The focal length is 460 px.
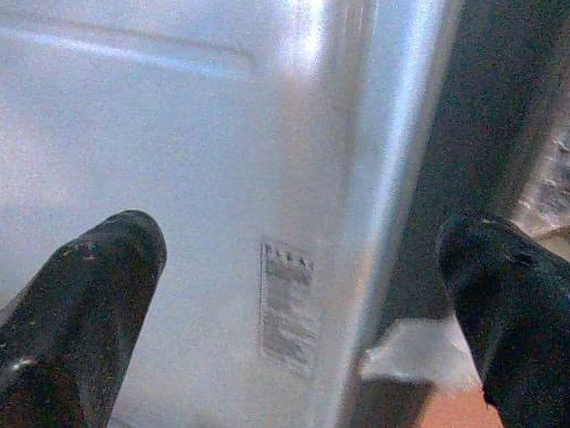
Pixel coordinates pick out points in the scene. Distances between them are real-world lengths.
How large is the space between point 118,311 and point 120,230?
0.68 inches

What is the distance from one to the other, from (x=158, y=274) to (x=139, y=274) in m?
0.018

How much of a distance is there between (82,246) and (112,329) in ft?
0.051

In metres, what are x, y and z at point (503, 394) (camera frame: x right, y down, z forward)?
(0.037, 0.031, 0.078)

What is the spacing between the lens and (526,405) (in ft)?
0.236

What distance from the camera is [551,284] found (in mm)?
72

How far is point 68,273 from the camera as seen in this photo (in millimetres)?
70

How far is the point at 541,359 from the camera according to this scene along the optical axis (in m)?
0.069

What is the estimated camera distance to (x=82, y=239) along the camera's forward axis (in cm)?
8.1

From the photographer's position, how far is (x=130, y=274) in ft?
0.266

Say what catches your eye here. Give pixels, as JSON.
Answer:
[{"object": "open silver fridge door", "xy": [187, 149]}]

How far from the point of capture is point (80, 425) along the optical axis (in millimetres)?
65

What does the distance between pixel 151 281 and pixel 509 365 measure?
7.1 centimetres

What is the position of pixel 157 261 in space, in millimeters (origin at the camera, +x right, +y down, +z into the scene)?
(-29, 11, 100)

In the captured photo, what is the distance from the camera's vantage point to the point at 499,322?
7.9 cm
